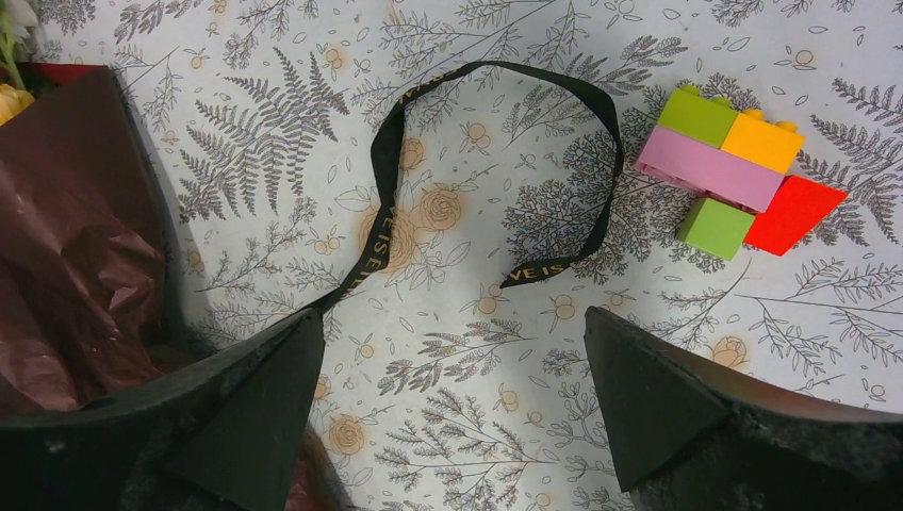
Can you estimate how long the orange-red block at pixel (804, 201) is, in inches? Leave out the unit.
1.6

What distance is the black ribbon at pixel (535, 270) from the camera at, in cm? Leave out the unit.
27.0

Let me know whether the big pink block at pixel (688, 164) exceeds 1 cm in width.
Yep

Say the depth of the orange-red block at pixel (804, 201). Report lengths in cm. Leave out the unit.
21.7

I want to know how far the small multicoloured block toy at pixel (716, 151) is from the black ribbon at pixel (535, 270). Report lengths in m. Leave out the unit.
0.110

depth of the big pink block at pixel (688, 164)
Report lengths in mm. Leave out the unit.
224

